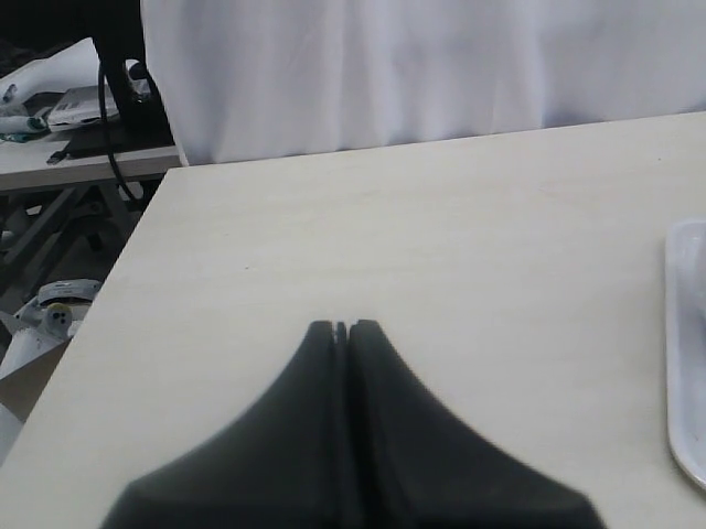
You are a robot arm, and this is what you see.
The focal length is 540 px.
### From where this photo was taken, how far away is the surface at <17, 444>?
The surface at <17, 444> sits about 31 centimeters away.

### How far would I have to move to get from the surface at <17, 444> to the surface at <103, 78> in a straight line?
Looks like 34 centimeters.

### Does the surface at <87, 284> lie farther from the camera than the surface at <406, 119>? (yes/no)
yes

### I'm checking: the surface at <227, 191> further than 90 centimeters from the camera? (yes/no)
no

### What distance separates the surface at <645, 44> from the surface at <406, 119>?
It's about 26 centimeters.

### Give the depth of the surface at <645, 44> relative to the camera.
That's 58 centimeters.

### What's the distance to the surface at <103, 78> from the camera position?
Roughly 52 centimeters from the viewpoint.

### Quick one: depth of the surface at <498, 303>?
It's 38 centimeters away.

